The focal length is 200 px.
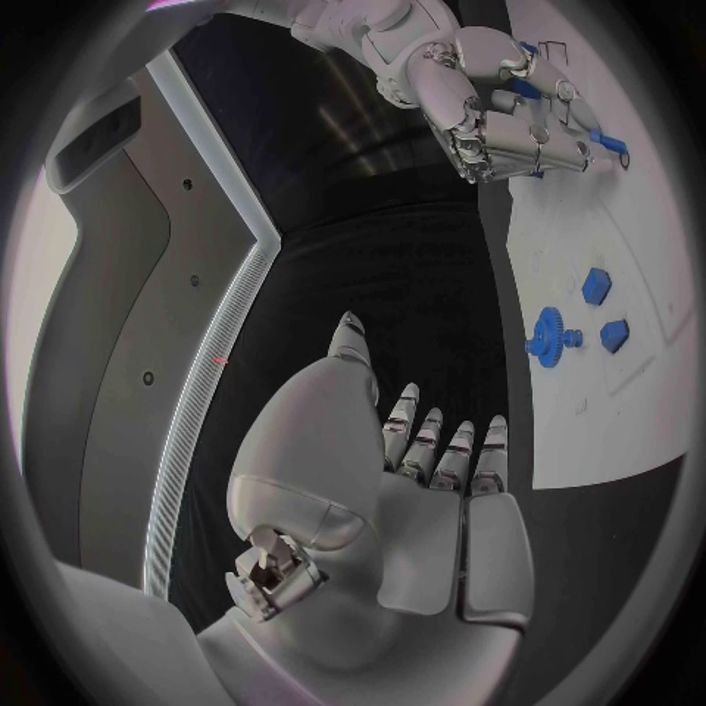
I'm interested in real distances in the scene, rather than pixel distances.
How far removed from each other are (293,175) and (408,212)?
949 mm

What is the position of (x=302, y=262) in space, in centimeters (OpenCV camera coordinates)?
(-38.3, -52.1, 133.7)

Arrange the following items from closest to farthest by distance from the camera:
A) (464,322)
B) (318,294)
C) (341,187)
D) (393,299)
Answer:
(464,322) → (393,299) → (318,294) → (341,187)

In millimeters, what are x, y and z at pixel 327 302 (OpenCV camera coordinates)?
(-153, -219, 1047)

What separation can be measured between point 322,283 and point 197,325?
0.87 metres

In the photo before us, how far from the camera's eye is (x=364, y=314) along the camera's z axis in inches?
35.86

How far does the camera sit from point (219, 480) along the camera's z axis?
2.617 feet

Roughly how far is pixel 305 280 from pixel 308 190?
71.1cm

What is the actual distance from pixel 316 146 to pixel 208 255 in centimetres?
99.5

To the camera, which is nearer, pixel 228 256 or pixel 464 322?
pixel 464 322

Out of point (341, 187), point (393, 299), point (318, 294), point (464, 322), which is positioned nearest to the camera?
point (464, 322)

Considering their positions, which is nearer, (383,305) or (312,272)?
(383,305)

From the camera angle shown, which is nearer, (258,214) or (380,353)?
(380,353)

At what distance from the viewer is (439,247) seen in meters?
0.93

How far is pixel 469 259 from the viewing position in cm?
82.1

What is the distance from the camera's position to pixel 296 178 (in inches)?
52.13

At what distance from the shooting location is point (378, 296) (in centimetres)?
92.5

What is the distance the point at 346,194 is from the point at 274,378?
1.21m

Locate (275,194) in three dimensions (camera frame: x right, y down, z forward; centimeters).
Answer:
(-70.9, -112.6, 146.2)

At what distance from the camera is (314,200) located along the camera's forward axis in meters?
1.44

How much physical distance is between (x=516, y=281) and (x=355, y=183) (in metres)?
1.36

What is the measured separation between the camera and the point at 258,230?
146.0 centimetres

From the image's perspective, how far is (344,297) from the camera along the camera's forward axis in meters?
1.01
